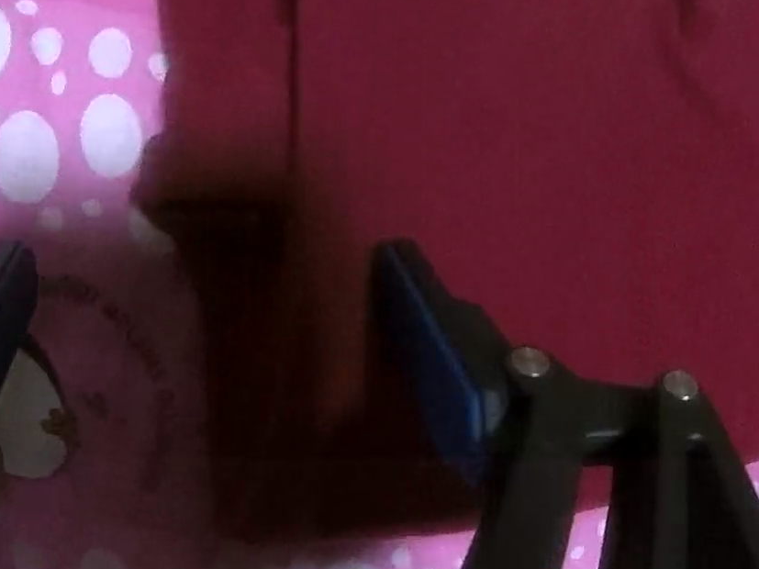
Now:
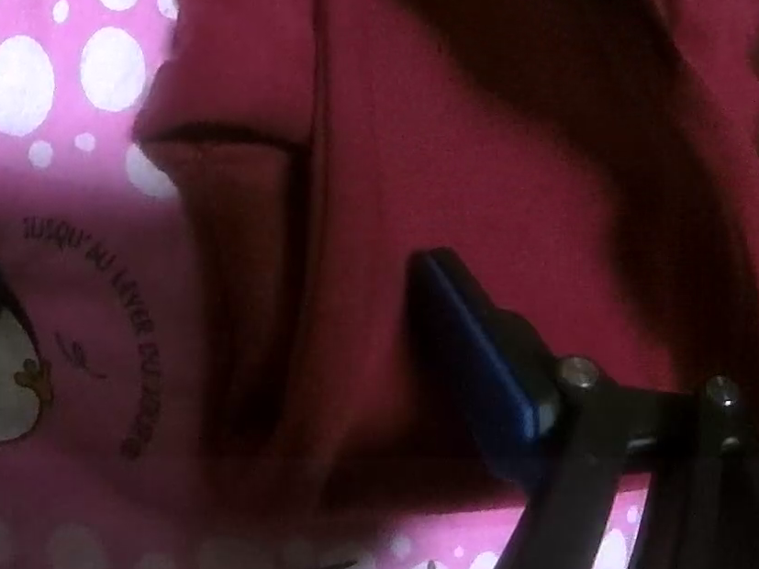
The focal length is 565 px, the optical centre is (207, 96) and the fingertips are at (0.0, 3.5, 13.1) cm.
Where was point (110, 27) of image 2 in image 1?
[106, 94]
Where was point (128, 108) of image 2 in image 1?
[127, 172]
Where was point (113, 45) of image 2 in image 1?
[110, 111]
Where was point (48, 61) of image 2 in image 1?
[51, 133]
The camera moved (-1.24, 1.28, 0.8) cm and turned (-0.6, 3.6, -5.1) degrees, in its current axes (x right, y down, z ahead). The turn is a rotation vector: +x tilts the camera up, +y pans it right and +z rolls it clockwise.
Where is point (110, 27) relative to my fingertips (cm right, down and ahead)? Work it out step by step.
Match in image 1: (106, 94)
Lens distortion: small
With the camera's turn undone = (106, 94) rotated by (0.6, -3.6, 5.1) degrees = (70, 77)
Disparity in y = 77 − 27 = 50 px
Pixels from centre = 77 − 96 = -19 px
Depth = (focal length × move down − pixels from centre × move ahead) ÷ disparity = (565 × 1.28 − (-19) × 0.8) ÷ 50 = (723.2 − (-15.2)) ÷ 50 = 738.4 ÷ 50 = 14.8 cm
Right of the camera = (x − centre x) × depth ÷ focal length = (110 − 207) × 14.8 ÷ 565 = -2.5 cm
Down from the camera = (y − centre y) × depth ÷ focal length = (27 − 96) × 14.8 ÷ 565 = -1.8 cm
From the fingertips = (right, down, depth) − fingertips = (-2.5, -1.8, 14.8) − (0.0, 3.5, 13.1) = (-2.5, -5.3, 1.7) cm
Is that point where the fingertips would close? no
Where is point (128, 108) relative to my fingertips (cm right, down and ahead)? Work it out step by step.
Match in image 1: (127, 172)
Lens distortion: small
With the camera's turn undone = (127, 172) rotated by (0.6, -3.6, 5.1) degrees = (84, 158)
Disparity in y = 158 − 108 = 50 px
Pixels from centre = 158 − 96 = 62 px
Depth = (focal length × move down − pixels from centre × move ahead) ÷ disparity = (565 × 1.28 − 62 × 0.8) ÷ 50 = (723.2 − 49.6) ÷ 50 = 673.6 ÷ 50 = 13.5 cm
Right of the camera = (x − centre x) × depth ÷ focal length = (128 − 207) × 13.5 ÷ 565 = -1.9 cm
Down from the camera = (y − centre y) × depth ÷ focal length = (108 − 96) × 13.5 ÷ 565 = 0.3 cm
From the fingertips = (right, down, depth) − fingertips = (-1.9, 0.3, 13.5) − (0.0, 3.5, 13.1) = (-1.9, -3.2, 0.4) cm
Is that point where the fingertips would close? no
